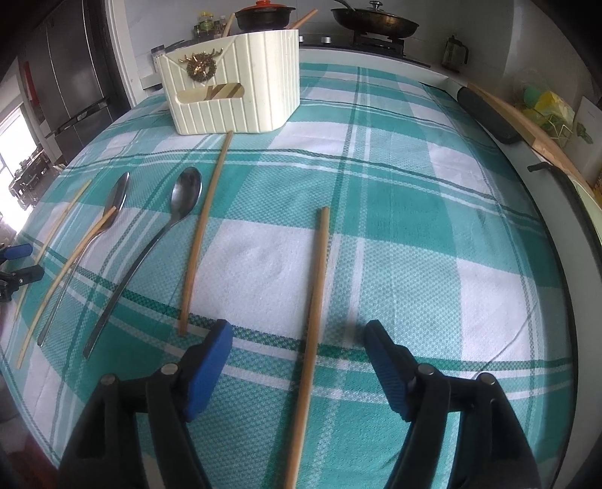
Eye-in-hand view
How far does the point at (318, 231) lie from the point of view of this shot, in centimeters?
about 16.0 centimeters
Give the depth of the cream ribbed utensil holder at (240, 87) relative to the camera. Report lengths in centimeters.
about 19.0 centimeters
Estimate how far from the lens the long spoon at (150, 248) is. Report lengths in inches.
about 6.2 inches
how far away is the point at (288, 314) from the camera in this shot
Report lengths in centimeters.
about 12.9 centimeters
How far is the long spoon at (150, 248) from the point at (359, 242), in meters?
about 0.158 meters
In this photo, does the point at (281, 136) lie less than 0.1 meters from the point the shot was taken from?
no
